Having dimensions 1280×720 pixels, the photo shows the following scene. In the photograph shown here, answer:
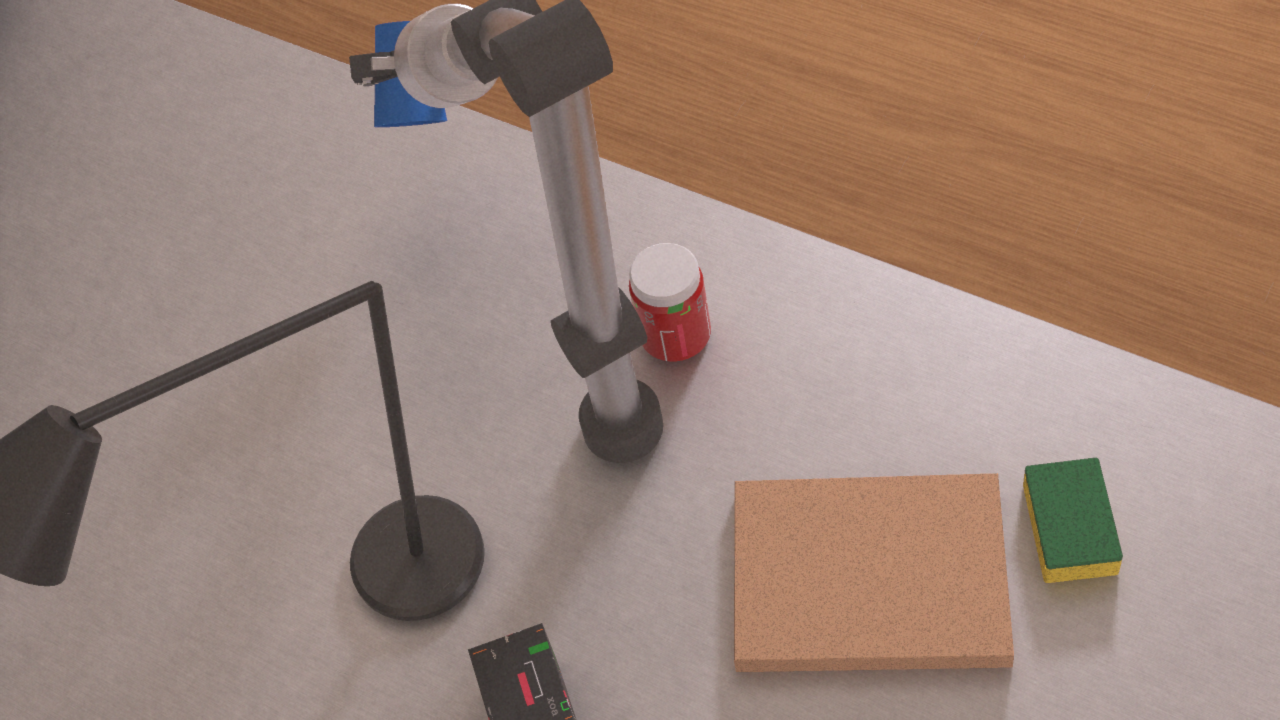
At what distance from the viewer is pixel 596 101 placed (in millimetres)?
2713

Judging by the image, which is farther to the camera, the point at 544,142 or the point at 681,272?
the point at 681,272

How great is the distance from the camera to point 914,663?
1422mm

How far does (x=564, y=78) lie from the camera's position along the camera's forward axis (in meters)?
1.113

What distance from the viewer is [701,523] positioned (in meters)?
1.528

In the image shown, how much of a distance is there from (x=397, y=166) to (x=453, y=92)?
31.3cm

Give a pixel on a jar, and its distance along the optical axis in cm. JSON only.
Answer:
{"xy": [670, 301], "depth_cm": 154.0}

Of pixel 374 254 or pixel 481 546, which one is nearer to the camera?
pixel 481 546

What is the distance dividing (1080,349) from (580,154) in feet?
1.932

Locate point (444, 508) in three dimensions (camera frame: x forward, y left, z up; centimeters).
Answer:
(154.6, 17.0, -13.0)

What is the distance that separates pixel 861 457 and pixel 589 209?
41.3cm

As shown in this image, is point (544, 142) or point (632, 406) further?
point (632, 406)

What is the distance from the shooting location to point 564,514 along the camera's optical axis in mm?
1549

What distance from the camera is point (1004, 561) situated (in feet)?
4.750

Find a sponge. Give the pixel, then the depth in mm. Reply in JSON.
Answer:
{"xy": [1072, 520], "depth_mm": 1451}

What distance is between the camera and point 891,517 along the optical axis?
148.2cm

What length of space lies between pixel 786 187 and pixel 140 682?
1351mm

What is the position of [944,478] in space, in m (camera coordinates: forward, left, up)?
(1.496, -0.257, -0.100)

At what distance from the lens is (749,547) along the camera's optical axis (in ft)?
4.864
